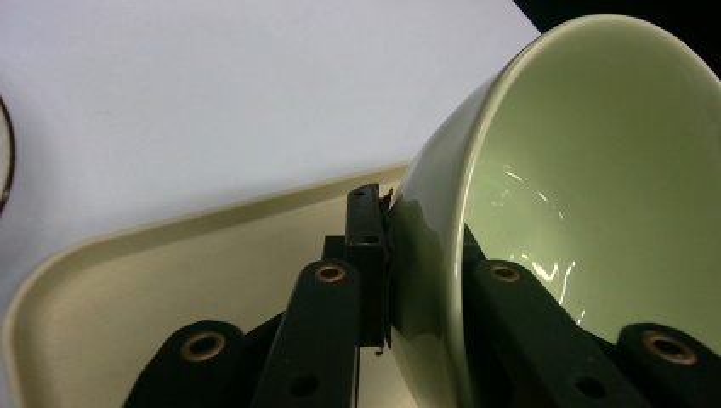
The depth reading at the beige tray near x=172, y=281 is 17 cm.
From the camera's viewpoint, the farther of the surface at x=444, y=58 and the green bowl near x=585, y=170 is the surface at x=444, y=58.
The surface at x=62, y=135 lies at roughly 18 cm from the camera.
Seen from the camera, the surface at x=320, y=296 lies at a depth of 7 cm.
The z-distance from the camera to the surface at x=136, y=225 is 17 cm.
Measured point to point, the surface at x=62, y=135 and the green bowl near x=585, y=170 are 25 cm apart.
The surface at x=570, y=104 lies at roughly 14 cm from the camera.
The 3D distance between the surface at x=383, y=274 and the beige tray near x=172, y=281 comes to 12 cm.
